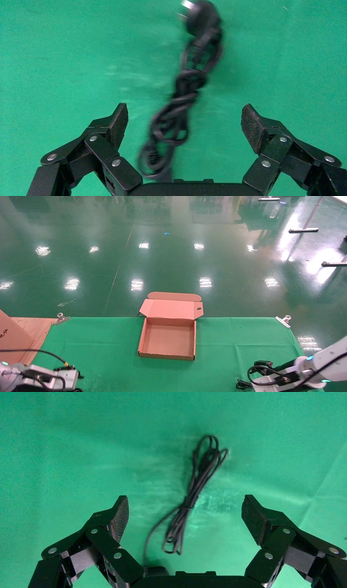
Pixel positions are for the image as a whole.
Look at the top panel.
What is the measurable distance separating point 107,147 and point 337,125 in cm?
27.1

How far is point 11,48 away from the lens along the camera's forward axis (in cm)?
20.7

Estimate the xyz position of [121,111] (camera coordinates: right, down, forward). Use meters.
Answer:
(-0.042, 0.009, 0.142)

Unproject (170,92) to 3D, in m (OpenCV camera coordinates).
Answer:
(-0.004, -0.010, 0.215)

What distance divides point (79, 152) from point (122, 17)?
161 mm

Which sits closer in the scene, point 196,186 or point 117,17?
point 196,186

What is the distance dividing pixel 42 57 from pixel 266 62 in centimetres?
26.5

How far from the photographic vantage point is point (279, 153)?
0.092m

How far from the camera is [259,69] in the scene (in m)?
0.212

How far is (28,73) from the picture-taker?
21.1 centimetres

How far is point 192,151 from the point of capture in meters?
0.230

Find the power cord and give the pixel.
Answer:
(179, 102)

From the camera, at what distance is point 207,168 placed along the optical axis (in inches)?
9.16

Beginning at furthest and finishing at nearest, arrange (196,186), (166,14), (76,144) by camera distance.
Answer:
1. (166,14)
2. (76,144)
3. (196,186)

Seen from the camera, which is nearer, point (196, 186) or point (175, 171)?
point (196, 186)

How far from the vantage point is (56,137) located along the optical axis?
22.3 cm

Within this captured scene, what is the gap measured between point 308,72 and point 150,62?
191 millimetres

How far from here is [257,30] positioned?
0.676 feet
